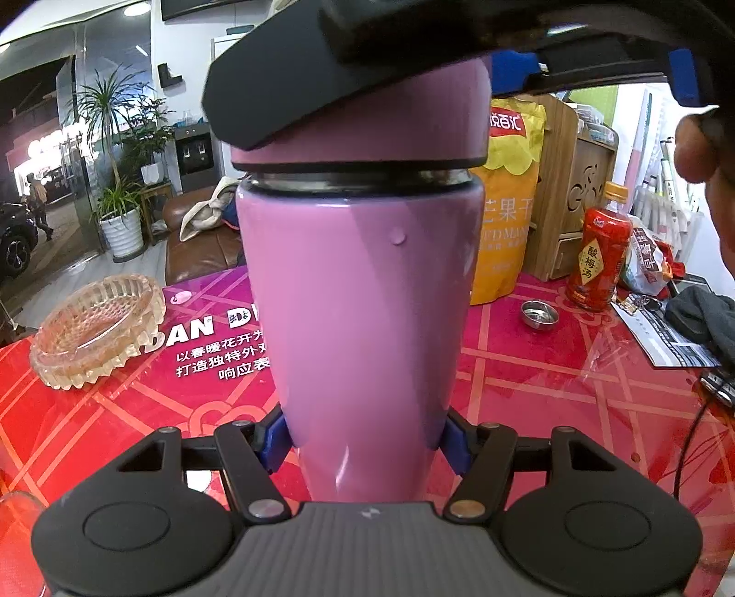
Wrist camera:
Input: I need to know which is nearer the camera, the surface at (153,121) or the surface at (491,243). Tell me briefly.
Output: Should be the surface at (491,243).
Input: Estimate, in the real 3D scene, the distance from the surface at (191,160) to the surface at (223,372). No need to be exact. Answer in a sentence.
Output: I get 291 cm.
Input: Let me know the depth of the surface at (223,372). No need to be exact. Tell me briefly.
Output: Depth: 30 cm.
